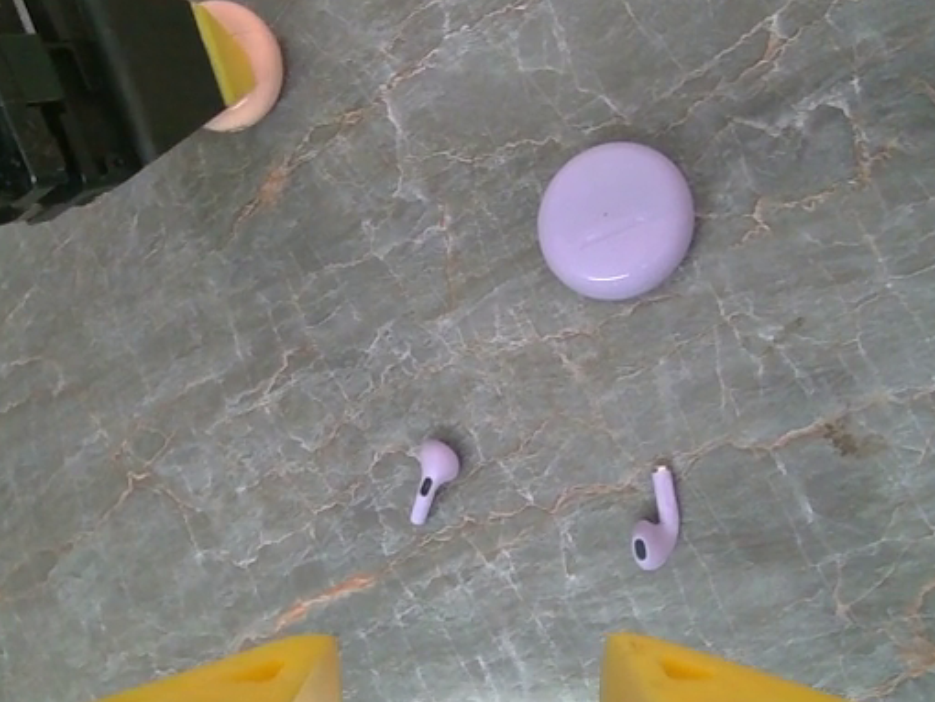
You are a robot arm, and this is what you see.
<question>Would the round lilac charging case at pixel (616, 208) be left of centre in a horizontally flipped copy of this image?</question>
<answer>Yes</answer>
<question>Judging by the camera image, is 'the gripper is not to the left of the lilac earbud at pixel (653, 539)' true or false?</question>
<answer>False</answer>
